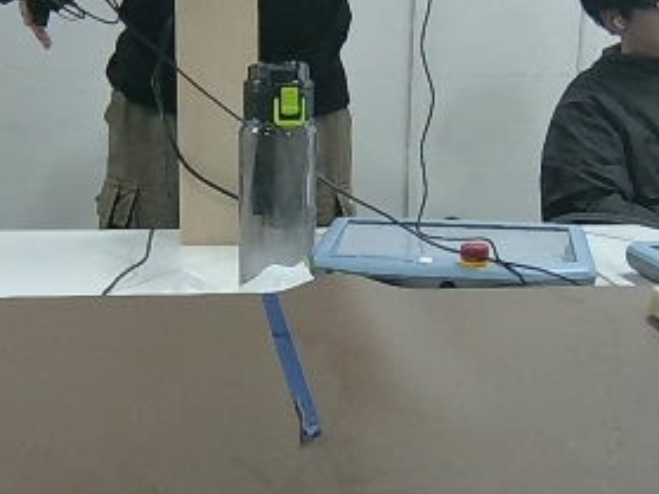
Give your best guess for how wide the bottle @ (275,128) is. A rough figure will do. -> 6 cm.
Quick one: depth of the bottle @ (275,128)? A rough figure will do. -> 94 cm.
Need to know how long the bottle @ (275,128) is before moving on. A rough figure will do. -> 17 cm.
